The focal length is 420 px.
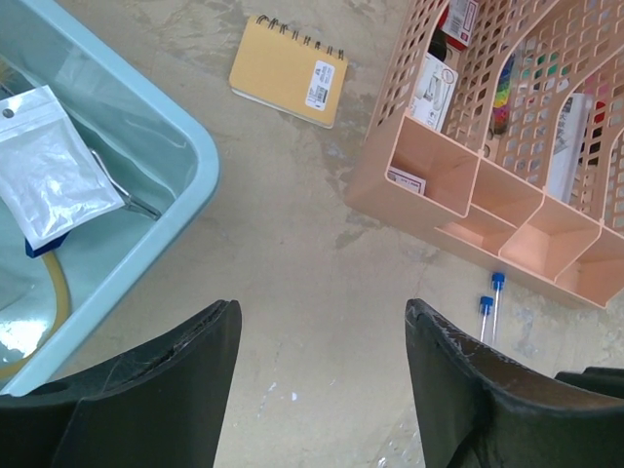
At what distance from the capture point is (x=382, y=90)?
0.446 meters

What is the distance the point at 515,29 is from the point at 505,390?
0.431 m

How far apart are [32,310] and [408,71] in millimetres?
367

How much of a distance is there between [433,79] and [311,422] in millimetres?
354

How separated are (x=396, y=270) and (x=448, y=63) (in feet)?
0.829

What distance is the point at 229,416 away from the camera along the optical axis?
13.75 inches

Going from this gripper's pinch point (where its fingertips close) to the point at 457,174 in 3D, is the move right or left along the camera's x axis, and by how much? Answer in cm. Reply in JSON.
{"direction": "right", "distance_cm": 13.4}

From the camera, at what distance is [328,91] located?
418 mm

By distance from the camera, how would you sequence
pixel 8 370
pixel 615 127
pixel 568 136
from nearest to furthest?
pixel 8 370
pixel 615 127
pixel 568 136

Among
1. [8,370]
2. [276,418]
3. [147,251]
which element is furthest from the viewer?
[276,418]

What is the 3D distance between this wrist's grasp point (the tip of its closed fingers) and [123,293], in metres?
0.113

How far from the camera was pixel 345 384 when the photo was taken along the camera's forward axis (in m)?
0.384

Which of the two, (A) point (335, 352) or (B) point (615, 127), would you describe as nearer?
(A) point (335, 352)

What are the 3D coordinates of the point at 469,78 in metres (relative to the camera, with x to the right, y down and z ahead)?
(0.171, -0.169, 0.443)

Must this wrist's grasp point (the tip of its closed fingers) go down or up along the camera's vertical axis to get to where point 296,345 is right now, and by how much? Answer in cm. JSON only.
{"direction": "down", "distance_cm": 7.4}

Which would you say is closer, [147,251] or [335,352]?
[147,251]

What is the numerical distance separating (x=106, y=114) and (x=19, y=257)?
12.7 cm

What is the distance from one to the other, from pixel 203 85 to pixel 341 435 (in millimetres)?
342

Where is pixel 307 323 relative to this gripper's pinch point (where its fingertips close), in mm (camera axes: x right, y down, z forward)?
(-7, 55, 235)

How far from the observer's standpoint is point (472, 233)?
442 millimetres

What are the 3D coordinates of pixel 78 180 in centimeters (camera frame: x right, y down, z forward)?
(-15.3, -3.5, 28.6)

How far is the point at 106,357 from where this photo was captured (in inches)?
13.01

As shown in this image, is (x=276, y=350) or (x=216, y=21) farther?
(x=216, y=21)

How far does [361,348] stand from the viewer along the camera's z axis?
1.294ft

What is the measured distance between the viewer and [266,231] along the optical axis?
15.18 inches

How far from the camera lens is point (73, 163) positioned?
0.288 metres

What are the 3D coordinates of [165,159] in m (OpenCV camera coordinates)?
(-0.096, -0.049, 0.283)
